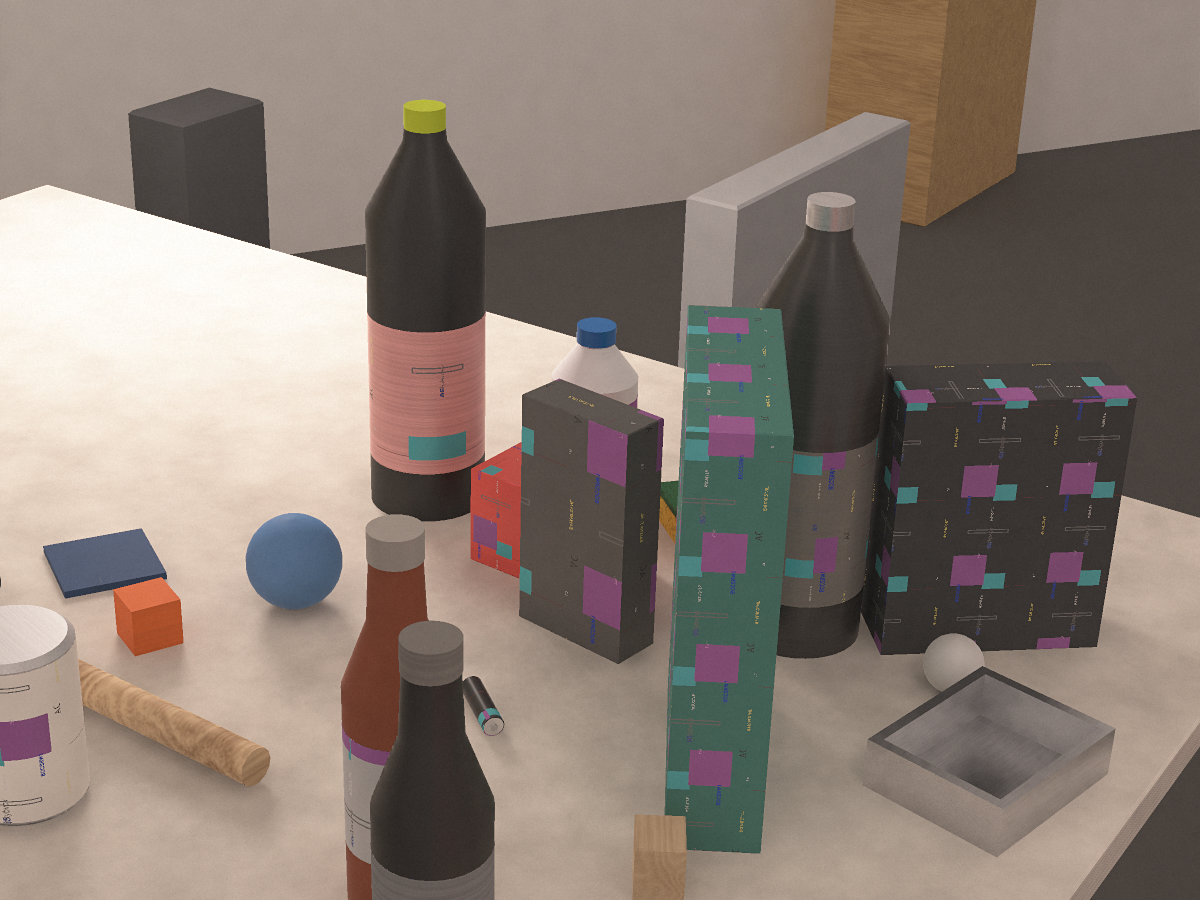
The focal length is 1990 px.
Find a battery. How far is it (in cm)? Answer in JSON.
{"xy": [482, 706], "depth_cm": 125.8}
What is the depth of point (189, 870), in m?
1.12
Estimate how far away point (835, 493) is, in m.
1.29
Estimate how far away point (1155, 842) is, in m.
2.37
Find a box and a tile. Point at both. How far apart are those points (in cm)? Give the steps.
Box: pixel (589, 518), depth ≈ 130.6 cm
Tile: pixel (103, 562), depth ≈ 142.6 cm
Gap across the image ≈ 35.1 cm
Depth gap = 142.6 − 130.6 = 12.0 cm
Distance = √(gap across the image² + depth gap²) = √(35.1² + 12.0²) = 37.1 cm
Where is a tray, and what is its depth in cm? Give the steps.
Position in the image: (988, 759)
Opposite edges: (908, 713), (1070, 800)
Apparent size = √((1070 − 908)² + (800 − 713)²) = 184 px
Actual size ≈ 10.9 cm
Depth = focal length × actual size / apparent size = 1990 × 10.9 / 184 = 117.9 cm
